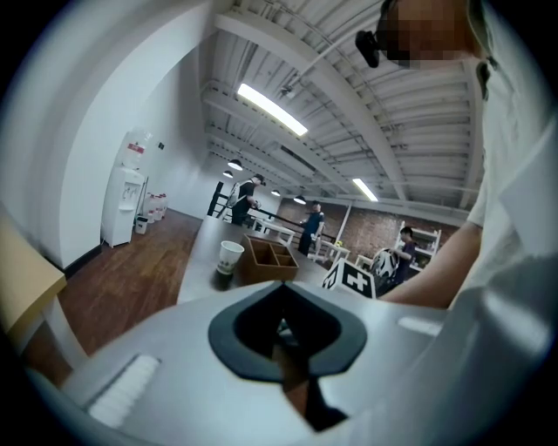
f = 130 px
How far from the camera would you say the spot at x=356, y=190 is (cm)? Tell me briefly.
Answer: That's 398 cm.
Find the distance between the spot at x=362, y=181 and the spot at x=296, y=103. Use cm. Tell me briefly.
Answer: They're about 202 cm apart.
Note to self: check how much farther the spot at x=398, y=183 is from the camera than the spot at x=178, y=251. Use cm. Tell me briefly.
Answer: Around 51 cm, I think.
